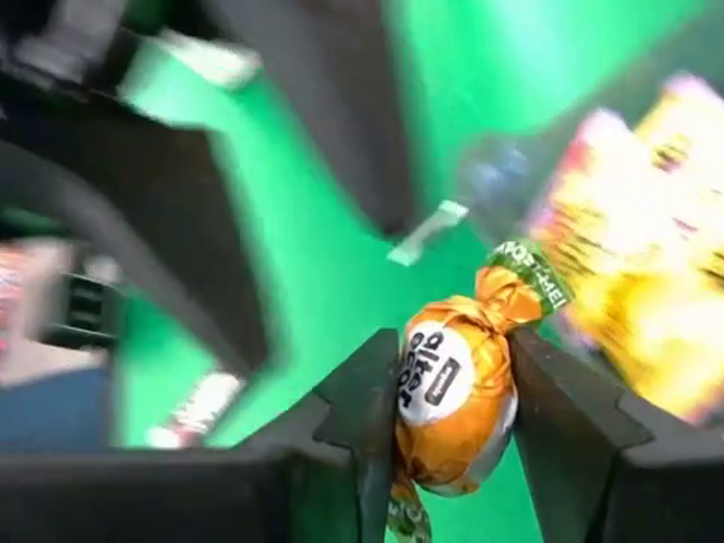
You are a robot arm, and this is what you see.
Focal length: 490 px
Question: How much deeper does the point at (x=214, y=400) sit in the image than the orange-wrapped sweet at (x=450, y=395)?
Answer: Approximately 22.9 cm.

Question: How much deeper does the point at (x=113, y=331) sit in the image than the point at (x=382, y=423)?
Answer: Approximately 30.1 cm.

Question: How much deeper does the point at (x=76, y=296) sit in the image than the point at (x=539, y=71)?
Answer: Approximately 7.3 cm.

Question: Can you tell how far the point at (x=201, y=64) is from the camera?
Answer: Approximately 41.2 cm.

